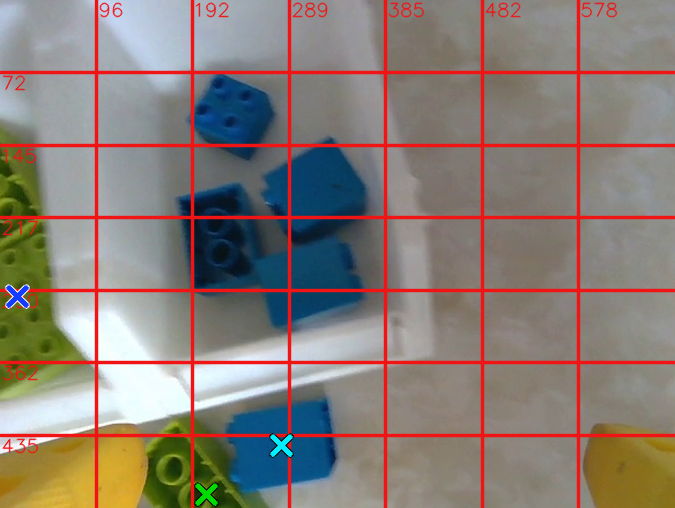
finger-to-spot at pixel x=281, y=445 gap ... 108 millimeters
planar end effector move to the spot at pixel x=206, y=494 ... Left by 71 millimeters, then down by 101 millimeters
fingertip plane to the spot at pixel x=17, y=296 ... 118 millimeters
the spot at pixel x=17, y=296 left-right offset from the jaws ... Left by 165 millimeters
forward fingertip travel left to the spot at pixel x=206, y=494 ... 69 millimeters
